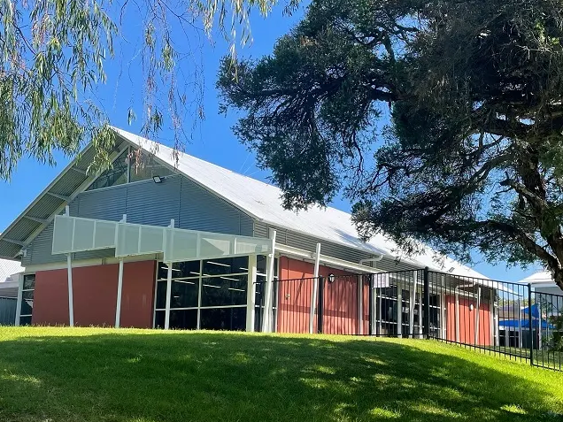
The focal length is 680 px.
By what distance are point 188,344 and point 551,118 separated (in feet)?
19.9

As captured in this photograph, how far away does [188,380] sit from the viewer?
26.7 ft

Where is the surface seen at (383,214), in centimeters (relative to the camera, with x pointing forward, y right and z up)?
(1128, 171, -6)

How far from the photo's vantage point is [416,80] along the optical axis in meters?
7.88

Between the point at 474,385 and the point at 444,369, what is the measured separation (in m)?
0.76

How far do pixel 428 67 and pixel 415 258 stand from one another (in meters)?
16.3

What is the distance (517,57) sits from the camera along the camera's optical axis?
24.8 feet

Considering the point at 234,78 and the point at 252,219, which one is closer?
the point at 234,78

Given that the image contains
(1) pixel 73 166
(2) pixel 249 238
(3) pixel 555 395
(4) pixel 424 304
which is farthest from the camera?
(1) pixel 73 166

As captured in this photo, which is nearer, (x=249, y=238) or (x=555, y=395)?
(x=555, y=395)

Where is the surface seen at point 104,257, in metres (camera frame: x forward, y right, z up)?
(22.52, -5.70, -1.54)

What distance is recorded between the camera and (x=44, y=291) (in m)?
24.7

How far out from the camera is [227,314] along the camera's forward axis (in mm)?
19083

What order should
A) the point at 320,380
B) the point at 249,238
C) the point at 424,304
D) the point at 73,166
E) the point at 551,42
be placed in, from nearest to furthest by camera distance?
the point at 551,42, the point at 320,380, the point at 424,304, the point at 249,238, the point at 73,166

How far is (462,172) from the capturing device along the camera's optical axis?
10.3m

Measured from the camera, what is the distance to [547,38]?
7061 millimetres

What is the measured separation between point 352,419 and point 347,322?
12612 mm

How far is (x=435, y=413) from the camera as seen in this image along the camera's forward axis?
8176mm

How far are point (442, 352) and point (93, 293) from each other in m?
13.8

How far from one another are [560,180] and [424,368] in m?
3.66

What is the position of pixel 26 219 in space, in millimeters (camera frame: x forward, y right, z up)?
(24789, -8955, -338)

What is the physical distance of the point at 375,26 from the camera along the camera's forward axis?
8625 millimetres

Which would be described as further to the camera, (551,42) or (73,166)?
(73,166)
